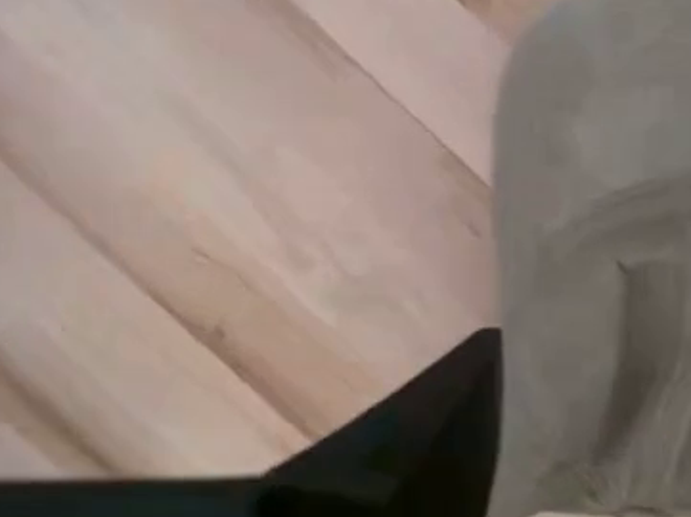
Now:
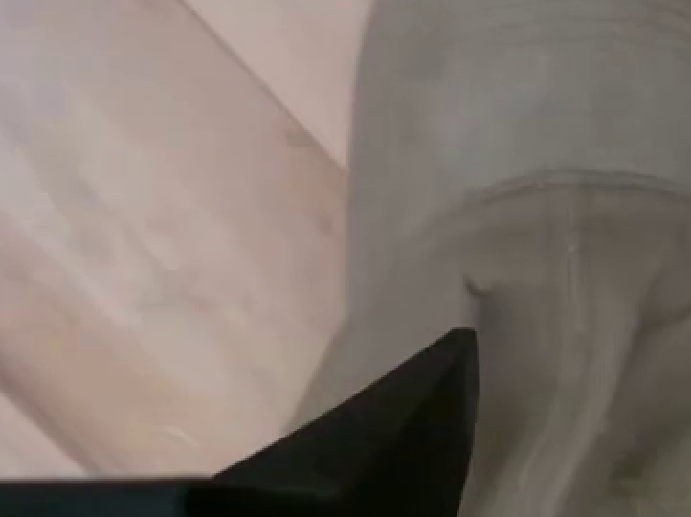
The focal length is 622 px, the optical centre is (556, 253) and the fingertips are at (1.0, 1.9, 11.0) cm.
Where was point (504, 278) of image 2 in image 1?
[643, 258]
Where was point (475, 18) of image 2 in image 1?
[604, 65]
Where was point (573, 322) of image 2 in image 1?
out of view
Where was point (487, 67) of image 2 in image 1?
[616, 102]
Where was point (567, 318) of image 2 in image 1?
[690, 287]
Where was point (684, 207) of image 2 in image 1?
out of view
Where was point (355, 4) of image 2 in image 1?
[490, 55]
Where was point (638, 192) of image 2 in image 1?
out of view
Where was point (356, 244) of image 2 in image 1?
[507, 244]
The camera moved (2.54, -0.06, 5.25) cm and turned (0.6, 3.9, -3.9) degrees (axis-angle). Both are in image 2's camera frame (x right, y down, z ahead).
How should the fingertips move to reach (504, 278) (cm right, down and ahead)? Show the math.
Same point in image 1: (643, 258)
Lens distortion: small
Without the rotation = (643, 258) rotated by (-0.6, -3.9, 3.9) degrees = (599, 269)
Parallax in x = 599 − 504 = 95 px
Pixels from centre = 599 − 556 = 43 px
Depth = (focal length × move right − pixels from centre × move ahead) / parallax = (622 × 2.54 − 43 × 5.25) / 95 = (1579.88 − 225.75) / 95 = 1354.13 / 95 = 14.3 cm
Right of the camera = (x − centre x) × depth / focal length = (504 − 556) × 14.3 / 622 = -1.2 cm
Down from the camera = (y − centre y) × depth / focal length = (278 − 253) × 14.3 / 622 = 0.6 cm
Offset = (right, down, depth) − fingertips = (-1.2, 0.6, 14.3) − (1.0, 1.9, 11.0) = (-2.2, -1.3, 3.3) cm
Is that point where the fingertips would close? no
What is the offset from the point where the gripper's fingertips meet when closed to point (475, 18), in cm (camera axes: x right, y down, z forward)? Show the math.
Same point in image 1: (604, 65)
Lens distortion: small
Without the rotation = (604, 65) rotated by (-0.6, -3.9, 3.9) degrees = (574, 75)
Parallax in x = 574 − 475 = 99 px
Pixels from centre = 574 − 556 = 18 px
Depth = (focal length × move right − pixels from centre × move ahead) / parallax = (622 × 2.54 − 18 × 5.25) / 99 = (1579.88 − 94.5) / 99 = 1485.38 / 99 = 15.0 cm
Right of the camera = (x − centre x) × depth / focal length = (475 − 556) × 15.0 / 622 = -2.0 cm
Down from the camera = (y − centre y) × depth / focal length = (18 − 253) × 15.0 / 622 = -5.7 cm
Offset = (right, down, depth) − fingertips = (-2.0, -5.7, 15.0) − (1.0, 1.9, 11.0) = (-3.0, -7.6, 4.0) cm
Is that point where the fingertips would close? no
